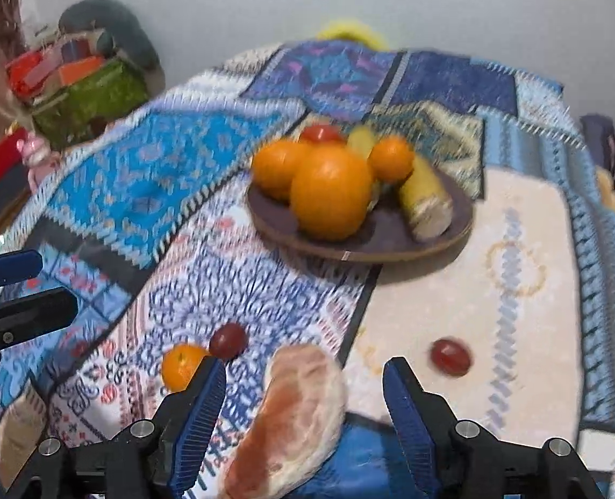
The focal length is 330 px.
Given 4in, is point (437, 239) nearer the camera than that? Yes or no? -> No
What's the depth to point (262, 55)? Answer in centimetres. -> About 50.9cm from the camera.
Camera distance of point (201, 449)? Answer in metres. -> Roughly 0.080m from the viewpoint.
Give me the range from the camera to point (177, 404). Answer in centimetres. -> 8.3cm or so.
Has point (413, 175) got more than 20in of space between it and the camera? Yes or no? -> No
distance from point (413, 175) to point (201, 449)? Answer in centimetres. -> Just about 23.4cm.
